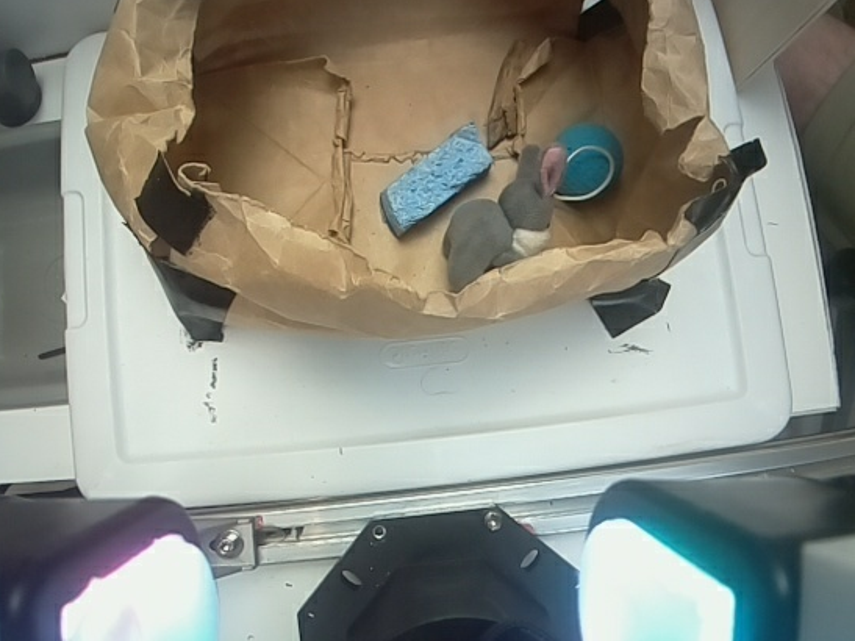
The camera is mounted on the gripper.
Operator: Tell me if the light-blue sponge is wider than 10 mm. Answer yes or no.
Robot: yes
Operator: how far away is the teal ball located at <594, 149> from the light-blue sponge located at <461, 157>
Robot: 70 mm
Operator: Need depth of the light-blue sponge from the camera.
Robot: 288 mm
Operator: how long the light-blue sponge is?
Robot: 70 mm
